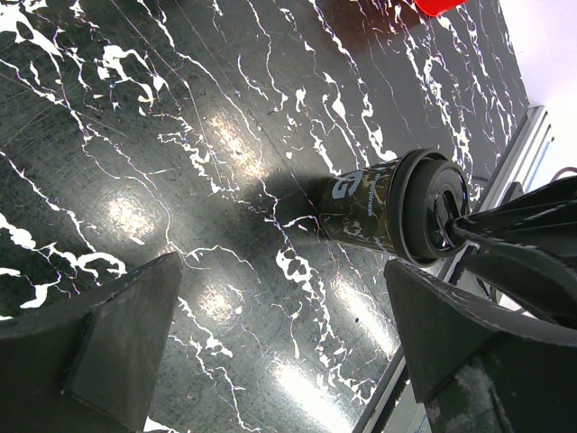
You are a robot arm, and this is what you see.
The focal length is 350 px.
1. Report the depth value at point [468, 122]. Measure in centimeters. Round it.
50 cm
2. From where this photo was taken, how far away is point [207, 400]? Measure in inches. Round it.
10 in
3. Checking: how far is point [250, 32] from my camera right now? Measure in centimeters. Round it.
28 cm
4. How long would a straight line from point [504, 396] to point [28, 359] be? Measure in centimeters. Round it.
9 cm
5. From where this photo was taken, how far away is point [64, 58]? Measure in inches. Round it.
8 in
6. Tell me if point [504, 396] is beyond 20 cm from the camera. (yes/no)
no
